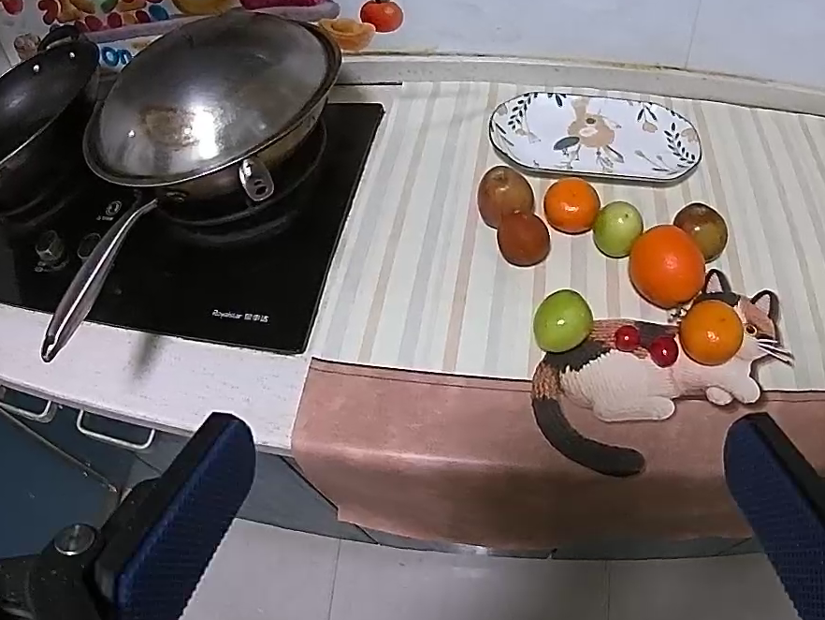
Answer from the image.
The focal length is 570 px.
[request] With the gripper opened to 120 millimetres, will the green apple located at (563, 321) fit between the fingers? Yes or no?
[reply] yes
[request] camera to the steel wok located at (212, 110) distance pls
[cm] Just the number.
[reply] 52.0
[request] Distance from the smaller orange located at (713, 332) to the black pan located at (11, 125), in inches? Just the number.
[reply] 42.4
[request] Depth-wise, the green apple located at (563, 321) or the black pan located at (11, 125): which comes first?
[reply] green apple
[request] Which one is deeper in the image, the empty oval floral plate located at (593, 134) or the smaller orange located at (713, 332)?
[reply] empty oval floral plate
